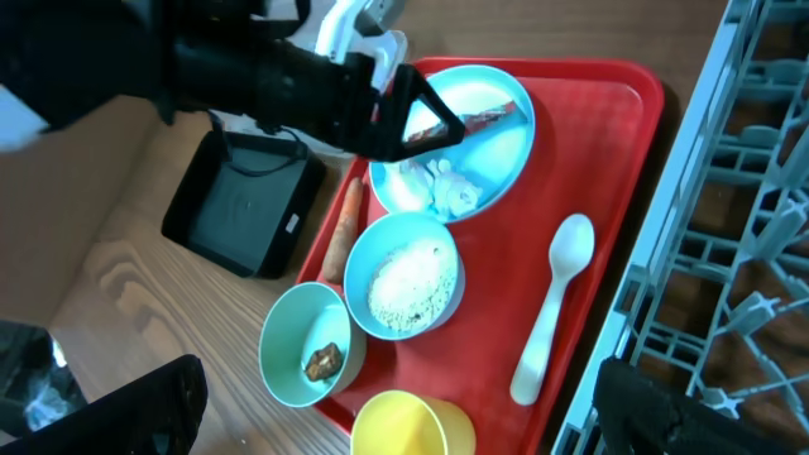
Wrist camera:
Q: Forward distance along the gripper's axis, fingertips to the pale blue bowl at (x=397, y=229)? Tell me briefly.
A: 29.4 cm ahead.
Q: Forward distance along the gripper's axis, fingertips to the mint-green bowl at (x=307, y=322)? Tell me briefly.
A: 28.9 cm ahead.
Q: How far must the arm move sideways so the gripper is aligned with the pale blue bowl at (x=397, y=229)? Tell me briefly.
A: Probably 0.5 cm left.
Q: Give the lateral move that would center the gripper on the mint-green bowl at (x=307, y=322). Tell me briefly.
A: Roughly 10.3 cm left.
